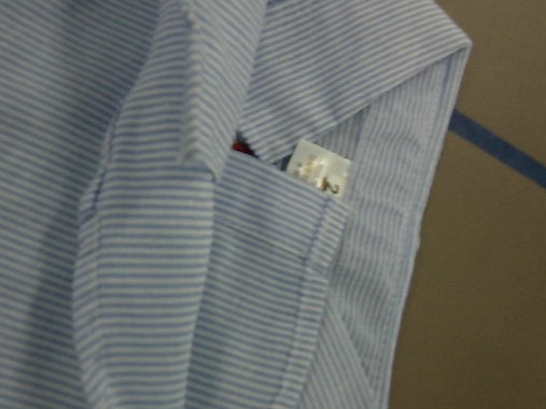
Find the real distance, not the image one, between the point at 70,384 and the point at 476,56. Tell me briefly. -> The point at 70,384 and the point at 476,56 sit about 0.206 m from each other.
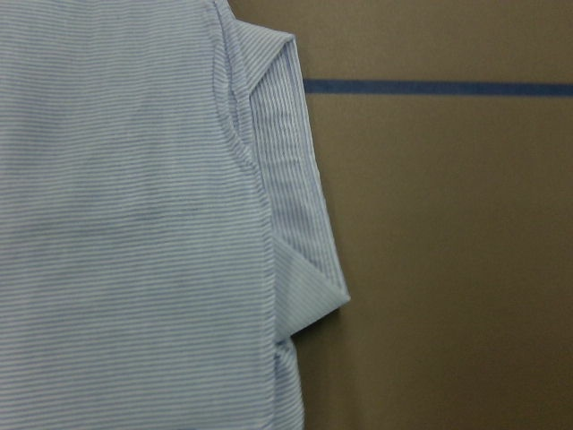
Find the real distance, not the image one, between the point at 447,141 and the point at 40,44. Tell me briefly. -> The point at 447,141 and the point at 40,44 sit about 0.242 m from each other.
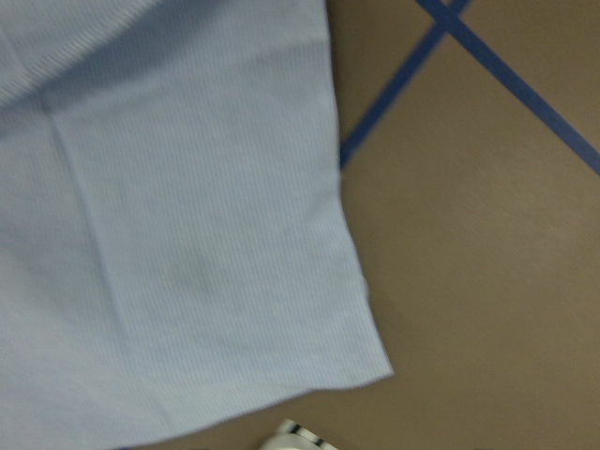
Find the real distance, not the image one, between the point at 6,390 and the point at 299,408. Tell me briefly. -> The point at 6,390 and the point at 299,408 sit about 0.189 m from each other.
